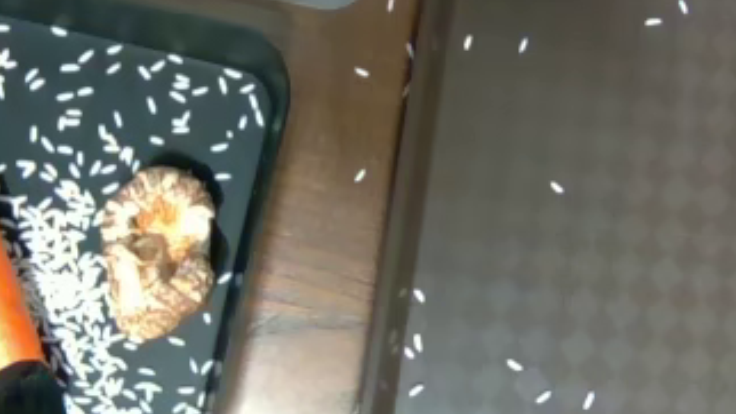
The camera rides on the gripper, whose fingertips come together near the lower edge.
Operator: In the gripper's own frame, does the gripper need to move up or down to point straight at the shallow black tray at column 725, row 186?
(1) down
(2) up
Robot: 1
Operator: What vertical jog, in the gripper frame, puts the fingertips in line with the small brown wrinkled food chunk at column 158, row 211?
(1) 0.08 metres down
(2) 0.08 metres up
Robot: 1
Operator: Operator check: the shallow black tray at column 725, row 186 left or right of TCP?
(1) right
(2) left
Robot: 1
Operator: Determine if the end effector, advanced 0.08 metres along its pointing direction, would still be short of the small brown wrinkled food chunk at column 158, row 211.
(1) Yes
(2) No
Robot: 1
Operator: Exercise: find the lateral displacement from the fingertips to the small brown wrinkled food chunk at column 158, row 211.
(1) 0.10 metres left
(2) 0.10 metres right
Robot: 1
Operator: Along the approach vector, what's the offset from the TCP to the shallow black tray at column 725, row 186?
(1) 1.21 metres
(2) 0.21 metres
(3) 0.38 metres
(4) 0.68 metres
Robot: 2
